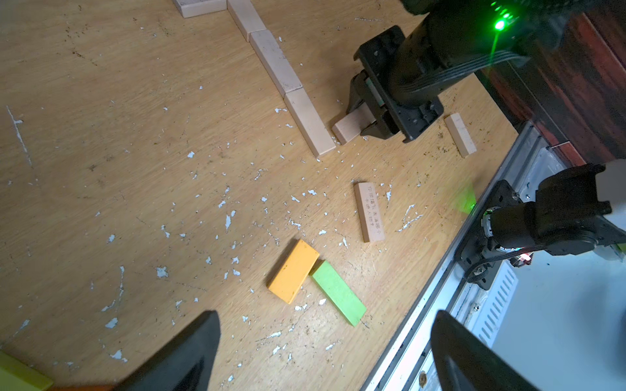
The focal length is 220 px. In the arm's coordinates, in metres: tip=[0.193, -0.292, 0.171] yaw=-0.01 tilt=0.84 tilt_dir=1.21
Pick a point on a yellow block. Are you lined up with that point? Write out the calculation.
Yellow block: at (285, 284)
Spot straight below the gripper: (269, 292)
Error right in the picture: about 0.017 m
Error up in the picture: about 0.008 m
Picture right, in the arm's axes = (cos(yaw), sin(yaw)) = (cos(-0.01), sin(-0.01)) = (1.000, -0.010)
Picture up, in the arm's axes = (-sin(yaw), cos(yaw)) = (0.010, 1.000)
Move = error right * picture right + error up * picture up = 0.017 * (1.000, -0.010) + 0.008 * (0.010, 1.000) = (0.017, 0.008) m
Target = tip + move = (0.193, -0.292) + (0.017, 0.008) = (0.210, -0.284) m
Length of the move = sqrt(0.017^2 + 0.008^2) = 0.019 m
Lined up (within 0.02 m)? 0.019 < 0.02, so yes
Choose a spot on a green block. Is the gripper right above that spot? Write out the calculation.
Green block: at (340, 294)
Spot straight below the gripper: (269, 292)
Error right in the picture: about 0.081 m
Error up in the picture: about -0.003 m
Picture right, in the arm's axes = (cos(yaw), sin(yaw)) = (cos(-0.01), sin(-0.01)) = (1.000, -0.010)
Picture up, in the arm's axes = (-sin(yaw), cos(yaw)) = (0.010, 1.000)
Move = error right * picture right + error up * picture up = 0.081 * (1.000, -0.010) + (-0.003) * (0.010, 1.000) = (0.081, -0.004) m
Target = tip + move = (0.193, -0.292) + (0.081, -0.004) = (0.274, -0.296) m
Length of the move = sqrt(0.081^2 + (-0.004)^2) = 0.081 m
Lined up (within 0.02 m)? 0.081 >= 0.02, so no
